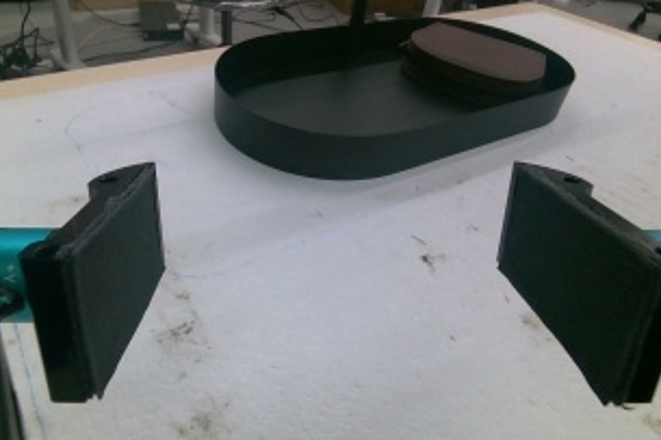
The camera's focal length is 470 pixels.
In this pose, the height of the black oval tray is 3 cm.
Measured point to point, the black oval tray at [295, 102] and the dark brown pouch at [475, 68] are 14 cm apart.
